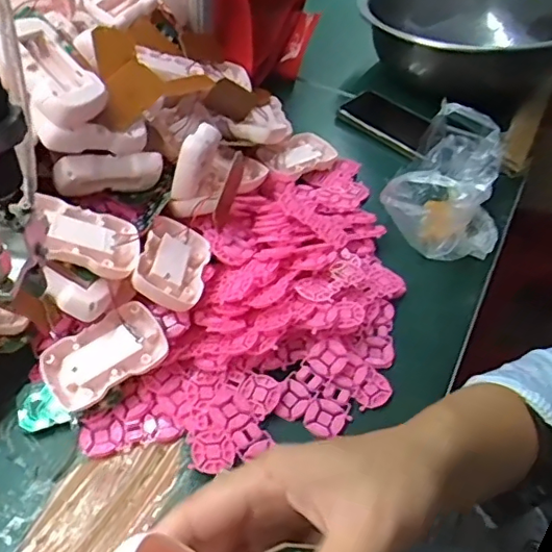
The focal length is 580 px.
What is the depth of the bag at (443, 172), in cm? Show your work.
Edges: (445, 100), (445, 261)
Physical size ~ 15.9 cm
Size in the image = 261 - 100 = 161 px
Distance from the camera = focal length * physical size / size in the image = 580 * 15.9 / 161 = 57.3 cm
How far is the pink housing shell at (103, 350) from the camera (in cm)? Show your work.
Edges: (50, 389), (159, 322)
Physical size ~ 9.5 cm
Size in the image = sqrt((159 - 50)**2 + (389 - 322)**2) = 128 px
Distance from the camera = focal length * physical size / size in the image = 580 * 9.5 / 128 = 43.0 cm
